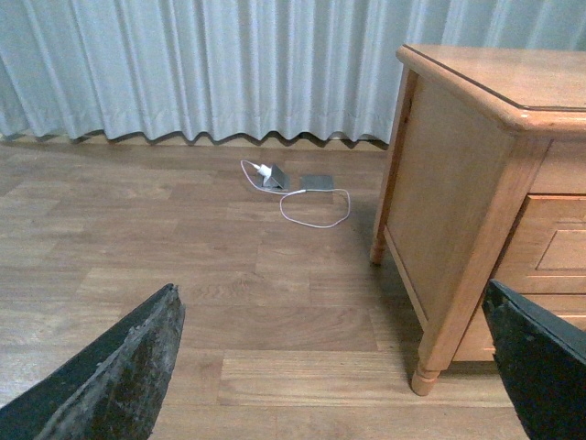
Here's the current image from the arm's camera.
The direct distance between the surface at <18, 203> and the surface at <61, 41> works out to 2 feet.
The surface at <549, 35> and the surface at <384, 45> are 2 feet apart.
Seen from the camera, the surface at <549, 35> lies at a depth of 4 feet.
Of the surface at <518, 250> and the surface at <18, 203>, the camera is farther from the surface at <18, 203>.
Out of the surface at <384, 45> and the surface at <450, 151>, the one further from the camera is the surface at <384, 45>.
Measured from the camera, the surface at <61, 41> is 4 feet away.
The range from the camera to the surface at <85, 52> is 4 feet.
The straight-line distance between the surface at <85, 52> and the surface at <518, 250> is 5 feet.
